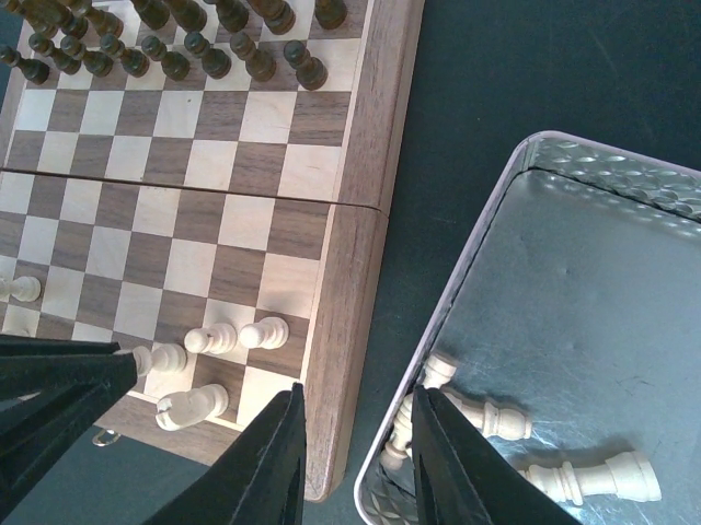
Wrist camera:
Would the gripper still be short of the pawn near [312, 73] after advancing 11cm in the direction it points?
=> yes
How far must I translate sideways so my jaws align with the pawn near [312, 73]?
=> Maybe 2.3cm left.
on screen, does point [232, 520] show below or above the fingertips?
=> Point [232, 520] appears below the fingertips in the picture.
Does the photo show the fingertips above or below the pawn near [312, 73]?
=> In the photo, the fingertips are below the pawn near [312, 73].
